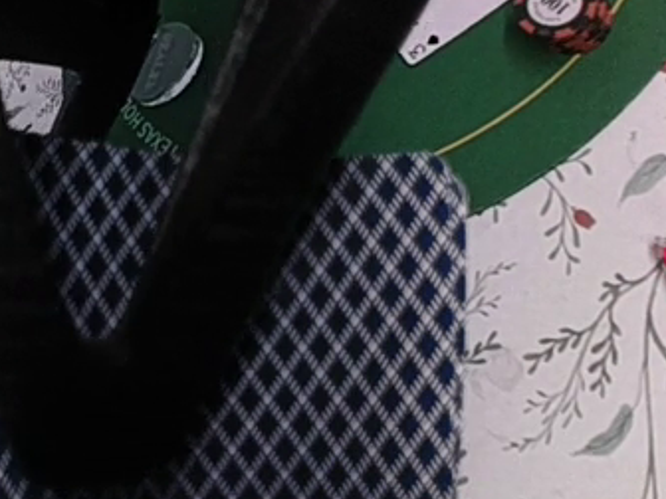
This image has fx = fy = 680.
- Tell me how far it is between the surface at <24, 127> and the surface at <328, 454>.
- ~49.3 centimeters
- What's the depth to the surface at <328, 454>?
- ~7.0 centimeters
- Say how far the surface at <454, 436> is from the surface at <613, 303>.
- ~21.0 centimeters
- Which one's nearer, the surface at <24, 127> or the surface at <191, 385>?
- the surface at <191, 385>
- What's the depth to the surface at <195, 313>?
- ~6.1 centimeters
